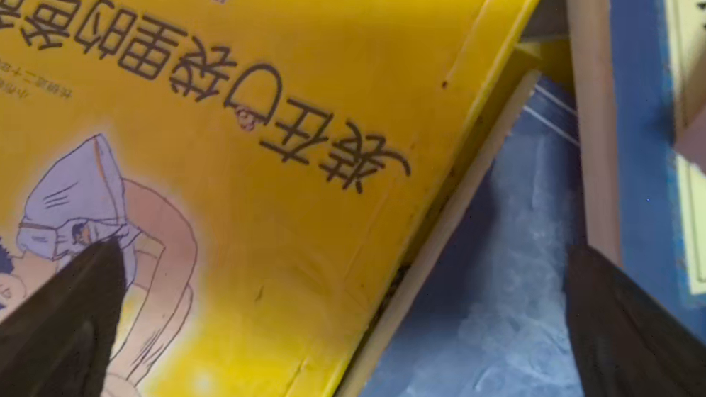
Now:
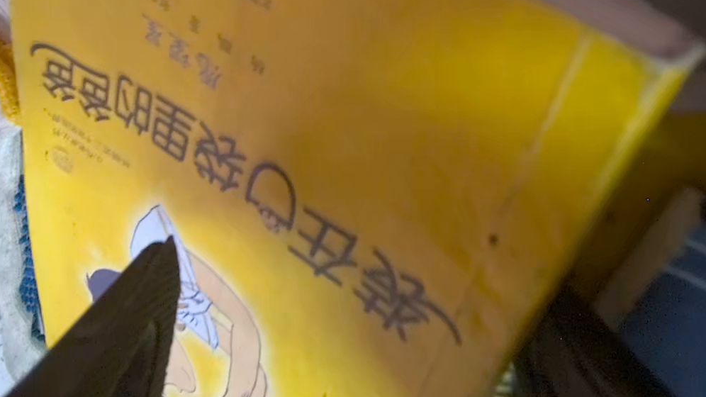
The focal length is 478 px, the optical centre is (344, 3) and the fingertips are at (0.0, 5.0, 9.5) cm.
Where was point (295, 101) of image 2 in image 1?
[304, 5]
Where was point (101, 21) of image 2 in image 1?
out of view
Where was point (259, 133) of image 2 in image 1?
[259, 38]
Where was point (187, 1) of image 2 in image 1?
out of view
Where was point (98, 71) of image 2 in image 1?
out of view
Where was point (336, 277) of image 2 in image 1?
[304, 158]
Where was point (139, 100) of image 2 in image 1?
[117, 22]
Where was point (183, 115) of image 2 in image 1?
[172, 32]
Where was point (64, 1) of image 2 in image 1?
out of view
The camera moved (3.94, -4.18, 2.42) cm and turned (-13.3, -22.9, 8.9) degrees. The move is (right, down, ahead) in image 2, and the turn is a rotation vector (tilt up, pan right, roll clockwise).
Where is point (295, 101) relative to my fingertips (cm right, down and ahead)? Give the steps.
Match in image 1: (304, 5)
Lens distortion: small
Corrected for the turn = (304, 5) rotated by (13.3, 22.9, -8.9) degrees = (494, -121)
Disparity in y = -121 - 101 = -222 px
Pixels from centre = -121 - 3 = -124 px
Depth = (focal length × move down - pixels from centre × move ahead) / disparity = (478 × (-4.18) - (-124) × 2.42) / (-222) = (-1998.04 - (-300.08)) / (-222) = -1697.96 / (-222) = 7.6 cm
Right of the camera = (x - centre x) × depth / focal length = (295 - 344) × 7.6 / 478 = -0.8 cm
Down from the camera = (y - centre y) × depth / focal length = (101 - 3) × 7.6 / 478 = 1.6 cm
From the fingertips = (right, down, depth) - fingertips = (-0.8, 1.6, 7.6) - (0.0, 5.0, 9.5) = (-0.8, -3.4, -1.9) cm
Between the fingers? no
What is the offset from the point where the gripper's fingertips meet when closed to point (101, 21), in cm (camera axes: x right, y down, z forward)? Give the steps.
Match in image 1: out of view, so can't triangulate
Estimated depth ≈ 10.3 cm
Right of the camera = (x - centre x) × depth / focal length = (101 - 344) × 10.3 / 478 = -5.2 cm
Down from the camera = (y - centre y) × depth / focal length = (21 - 3) × 10.3 / 478 = 0.4 cm
From the fingertips = (right, down, depth) - fingertips = (-5.2, 0.4, 10.3) - (0.0, 5.0, 9.5) = (-5.2, -4.6, 0.8) cm
Between the fingers? no
